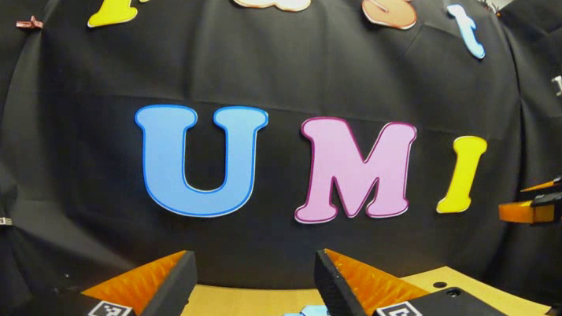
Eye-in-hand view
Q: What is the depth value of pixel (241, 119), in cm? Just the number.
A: 59.3
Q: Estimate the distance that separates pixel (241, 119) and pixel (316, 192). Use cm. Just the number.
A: 28.9
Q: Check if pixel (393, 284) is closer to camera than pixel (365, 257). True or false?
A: True.
